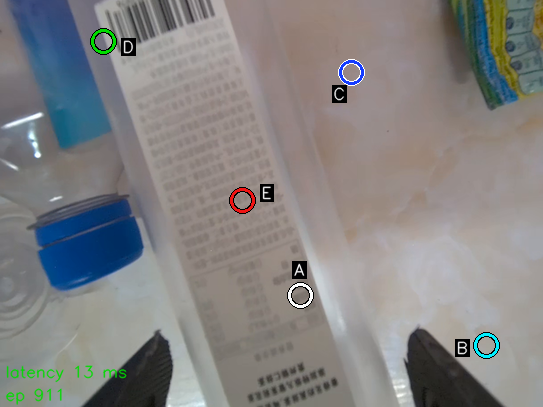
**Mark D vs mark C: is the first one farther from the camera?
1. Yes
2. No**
2

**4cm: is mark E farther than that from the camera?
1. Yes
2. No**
1

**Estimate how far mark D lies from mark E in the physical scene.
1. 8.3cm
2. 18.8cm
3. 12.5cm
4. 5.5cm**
4

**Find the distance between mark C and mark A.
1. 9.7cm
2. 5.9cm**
1

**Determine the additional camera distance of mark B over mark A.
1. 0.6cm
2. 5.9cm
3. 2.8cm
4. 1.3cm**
2

